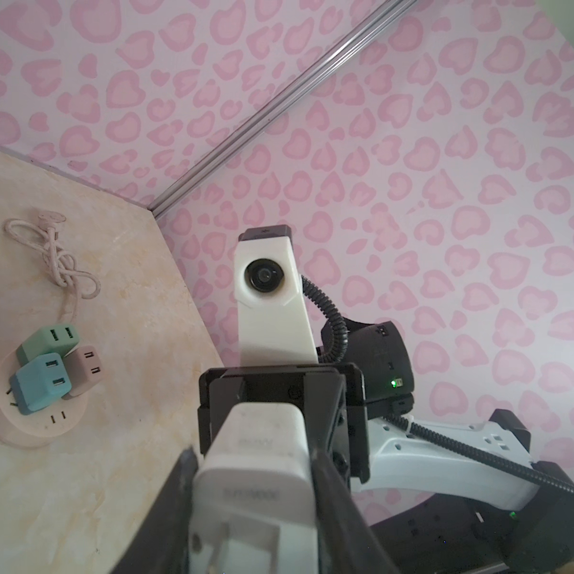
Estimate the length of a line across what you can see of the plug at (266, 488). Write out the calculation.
Actual span ≈ 3.0 cm
Edges: (193, 488), (314, 488)
Apparent span = 314 - 193 = 121 px
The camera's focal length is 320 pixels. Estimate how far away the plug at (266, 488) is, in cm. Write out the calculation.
Depth = focal length * actual span / apparent span = 320 * 3.0 / 121 = 7.9 cm
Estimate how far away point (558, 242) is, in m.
0.629
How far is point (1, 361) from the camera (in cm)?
32.5
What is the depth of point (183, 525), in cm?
7.1
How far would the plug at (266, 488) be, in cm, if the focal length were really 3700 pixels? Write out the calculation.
Depth = focal length * actual span / apparent span = 3700 * 3.0 / 121 = 91.7 cm
